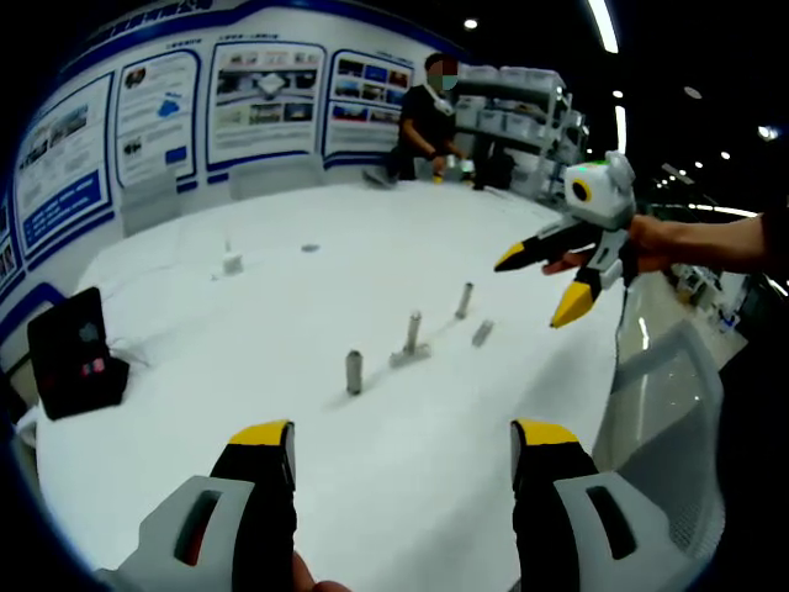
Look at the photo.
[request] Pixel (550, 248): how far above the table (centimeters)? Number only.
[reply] 15.2
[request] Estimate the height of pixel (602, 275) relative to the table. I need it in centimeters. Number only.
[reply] 17.3
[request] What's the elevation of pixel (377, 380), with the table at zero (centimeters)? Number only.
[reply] 0.0
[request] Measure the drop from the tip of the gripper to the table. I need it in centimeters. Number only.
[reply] 12.2
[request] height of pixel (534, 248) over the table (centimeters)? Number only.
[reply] 14.5
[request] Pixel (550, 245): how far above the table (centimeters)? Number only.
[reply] 15.6
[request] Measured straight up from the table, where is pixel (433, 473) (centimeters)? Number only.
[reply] 0.0
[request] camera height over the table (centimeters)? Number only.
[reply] 23.6
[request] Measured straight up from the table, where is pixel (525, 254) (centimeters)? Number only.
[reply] 13.5
